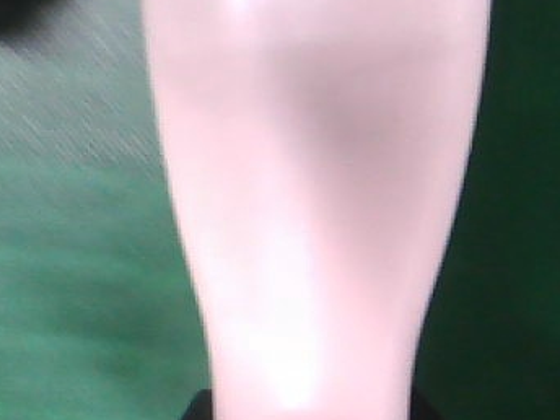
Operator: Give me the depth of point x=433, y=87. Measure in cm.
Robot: around 8.9 centimetres
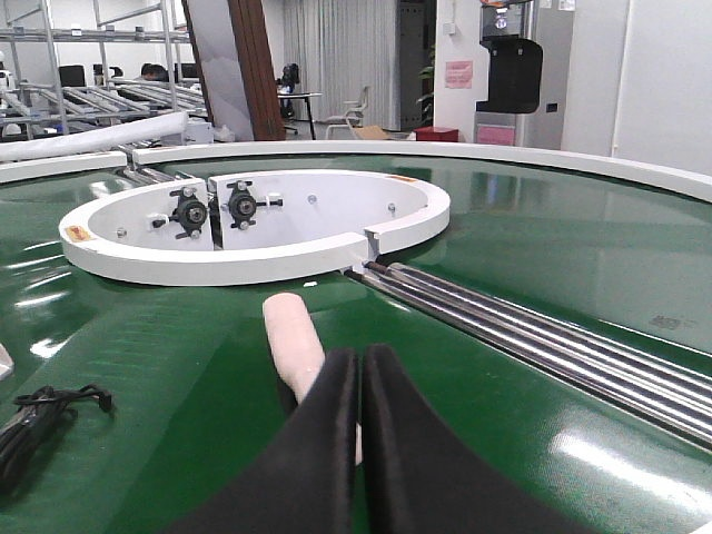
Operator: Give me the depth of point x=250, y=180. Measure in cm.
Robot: around 119.4 centimetres
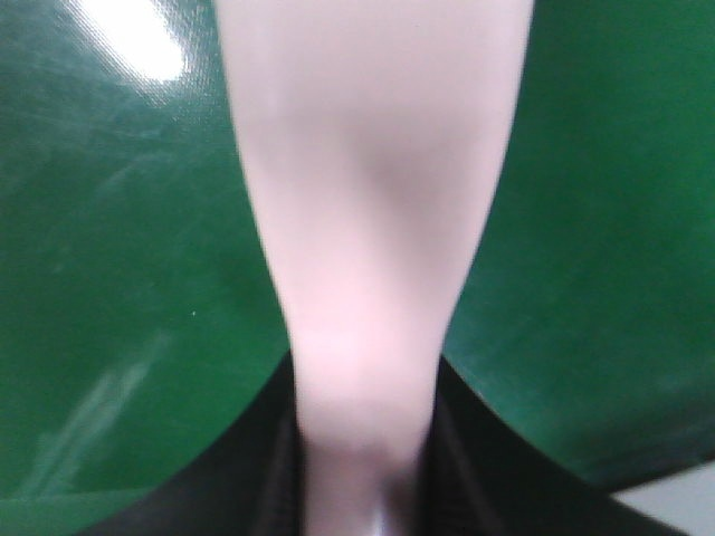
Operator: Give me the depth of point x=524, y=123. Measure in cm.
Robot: around 17.8 centimetres
